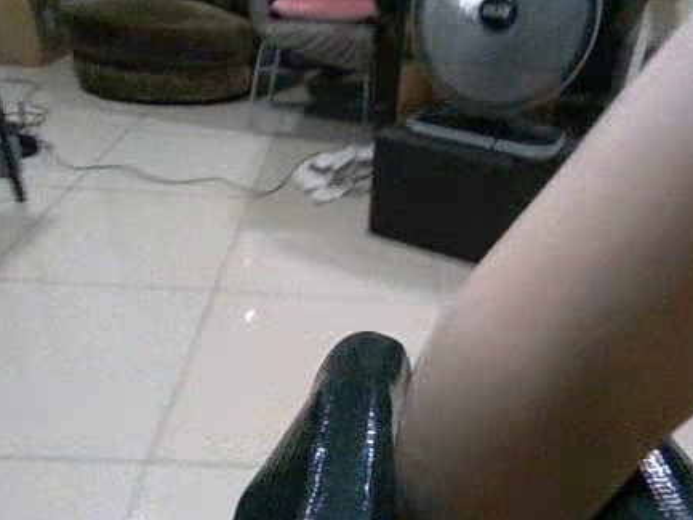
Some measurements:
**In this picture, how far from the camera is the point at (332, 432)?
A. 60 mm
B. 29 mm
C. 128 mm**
A

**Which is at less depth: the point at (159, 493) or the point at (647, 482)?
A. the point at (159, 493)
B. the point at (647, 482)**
B

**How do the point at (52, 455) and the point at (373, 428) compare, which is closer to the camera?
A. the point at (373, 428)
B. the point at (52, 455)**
A

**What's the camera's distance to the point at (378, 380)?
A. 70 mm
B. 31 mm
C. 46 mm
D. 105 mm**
A

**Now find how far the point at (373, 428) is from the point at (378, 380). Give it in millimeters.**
9 mm.

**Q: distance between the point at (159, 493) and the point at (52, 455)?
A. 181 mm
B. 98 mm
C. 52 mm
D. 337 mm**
A

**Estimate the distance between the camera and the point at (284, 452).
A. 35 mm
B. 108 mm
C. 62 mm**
C

